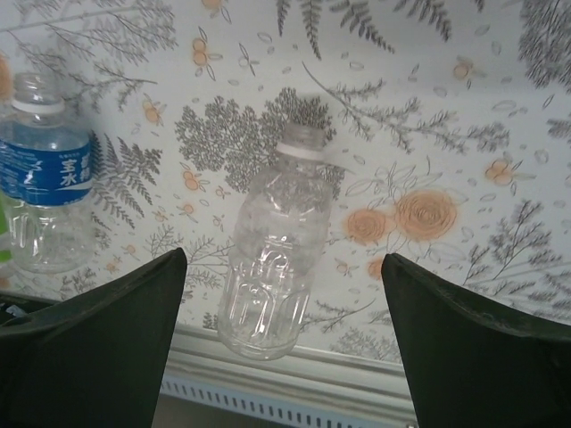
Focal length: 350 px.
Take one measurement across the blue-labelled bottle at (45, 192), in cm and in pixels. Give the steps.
True size ≈ 16.3 cm
Endpoints: (41, 74), (49, 272)
Apparent size = sqrt((49 - 41)^2 + (272 - 74)^2) = 198 px
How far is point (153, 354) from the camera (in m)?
0.113
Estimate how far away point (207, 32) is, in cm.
22.6
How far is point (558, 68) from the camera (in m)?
0.184
